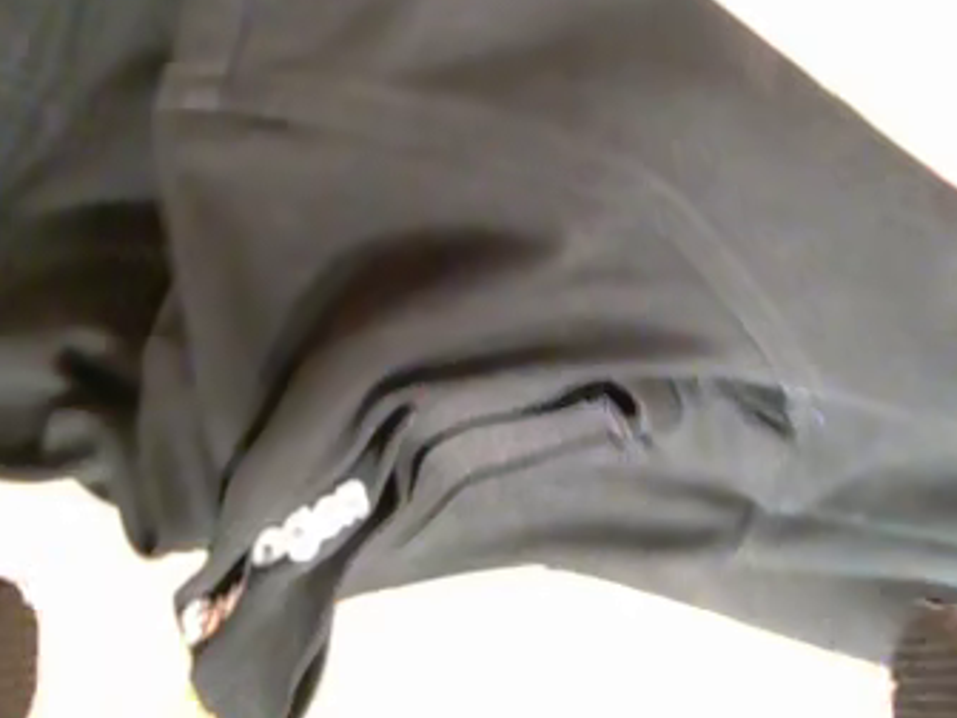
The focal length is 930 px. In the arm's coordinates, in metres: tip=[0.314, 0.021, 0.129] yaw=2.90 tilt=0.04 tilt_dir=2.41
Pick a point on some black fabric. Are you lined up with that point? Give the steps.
Black fabric: pixel (479, 192)
Where the gripper would land: (452, 205)
Offset right in the picture ≈ 0.006 m
Offset up in the picture ≈ 0.004 m
Picture right, in the arm's axes = (cos(yaw), sin(yaw)) = (cos(2.90), sin(2.90)) = (-0.971, 0.239)
Picture up, in the arm's axes = (-sin(yaw), cos(yaw)) = (-0.239, -0.971)
Move = offset right × picture right + offset up × picture up = 0.006 × (-0.971, 0.239) + 0.004 × (-0.239, -0.971) = (-0.007, -0.002) m
New position = tip + move = (0.314, 0.021) + (-0.007, -0.002) = (0.307, 0.019) m
Length of the move = √((-0.007)² + (-0.002)²) = 0.007 m
Lined up (within 0.02 m)? 0.007 < 0.02, so yes
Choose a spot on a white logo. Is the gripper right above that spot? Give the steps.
White logo: pixel (334, 514)
Where the gripper would land: (452, 205)
Offset right in the picture ≈ -0.027 m
Offset up in the picture ≈ -0.062 m
Picture right, in the arm's axes = (cos(yaw), sin(yaw)) = (cos(2.90), sin(2.90)) = (-0.971, 0.239)
Picture up, in the arm's axes = (-sin(yaw), cos(yaw)) = (-0.239, -0.971)
Move = offset right × picture right + offset up × picture up = -0.027 × (-0.971, 0.239) + (-0.062) × (-0.239, -0.971) = (0.041, 0.054) m
New position = tip + move = (0.314, 0.021) + (0.041, 0.054) = (0.355, 0.075) m
Length of the move = √(0.041² + 0.054²) = 0.068 m
Lined up (within 0.02 m)? 0.068 ≥ 0.02, so no
